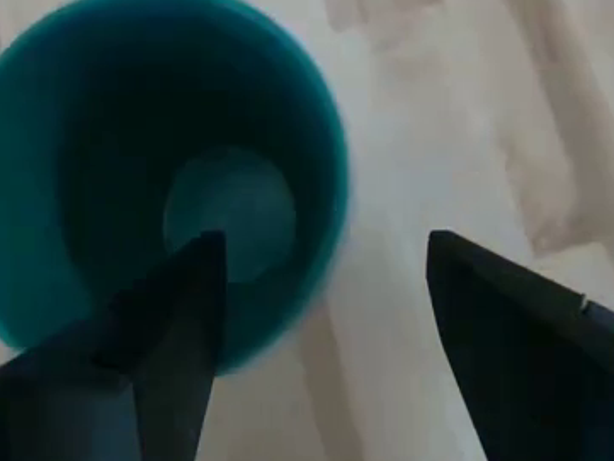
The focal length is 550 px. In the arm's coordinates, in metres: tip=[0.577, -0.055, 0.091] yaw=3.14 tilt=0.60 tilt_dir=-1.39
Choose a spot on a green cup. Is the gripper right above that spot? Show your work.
Green cup: pixel (148, 136)
Going straight down, the gripper lands at: (342, 274)
Offset right in the image ≈ -0.058 m
Offset up in the image ≈ 0.041 m
Image right, in the arm's axes = (cos(yaw), sin(yaw)) = (cos(3.14), sin(3.14)) = (-1.000, 0.002)
Image up, in the arm's axes = (-sin(yaw), cos(yaw)) = (-0.002, -1.000)
Move = offset right * image right + offset up * image up = -0.058 * (-1.000, 0.002) + 0.041 * (-0.002, -1.000) = (0.058, -0.041) m
New position = tip + move = (0.577, -0.055) + (0.058, -0.041) = (0.635, -0.096) m
Distance to move = sqrt(0.058^2 + (-0.041)^2) = 0.071 m
Lined up (within 0.02 m)? 0.071 >= 0.02, so no
